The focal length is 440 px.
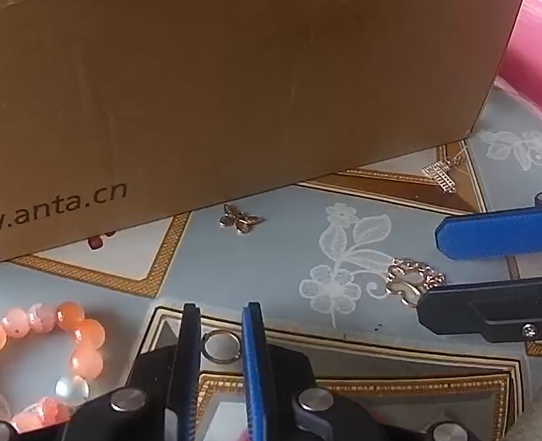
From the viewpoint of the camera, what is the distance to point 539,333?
118 millimetres

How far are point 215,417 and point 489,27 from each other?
0.677 feet

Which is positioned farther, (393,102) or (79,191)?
(393,102)

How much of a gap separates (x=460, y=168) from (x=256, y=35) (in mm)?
145

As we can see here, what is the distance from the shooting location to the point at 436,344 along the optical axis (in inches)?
5.62

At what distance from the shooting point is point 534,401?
0.420 ft

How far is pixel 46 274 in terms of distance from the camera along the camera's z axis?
0.142 meters

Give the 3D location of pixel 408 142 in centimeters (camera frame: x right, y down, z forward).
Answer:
(7.1, -3.9, 21.4)

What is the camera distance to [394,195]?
197mm

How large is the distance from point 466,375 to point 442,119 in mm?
135

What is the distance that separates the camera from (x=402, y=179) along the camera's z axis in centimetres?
20.6

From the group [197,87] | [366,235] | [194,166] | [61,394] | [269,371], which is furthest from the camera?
[366,235]

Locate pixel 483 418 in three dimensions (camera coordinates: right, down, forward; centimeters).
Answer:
(7.3, 6.6, 12.3)

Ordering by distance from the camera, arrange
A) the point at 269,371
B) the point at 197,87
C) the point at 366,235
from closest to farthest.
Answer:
the point at 269,371
the point at 197,87
the point at 366,235

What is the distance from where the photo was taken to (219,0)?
0.114m

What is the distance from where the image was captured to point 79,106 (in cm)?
11.6

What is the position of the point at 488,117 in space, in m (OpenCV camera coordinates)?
(0.149, -0.068, 0.265)

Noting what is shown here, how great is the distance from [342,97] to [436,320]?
92 mm

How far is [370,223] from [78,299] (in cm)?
12.0

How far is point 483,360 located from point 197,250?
114mm

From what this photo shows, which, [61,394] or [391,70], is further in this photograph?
[391,70]

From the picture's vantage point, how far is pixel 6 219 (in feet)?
0.426

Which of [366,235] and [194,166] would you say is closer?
[194,166]
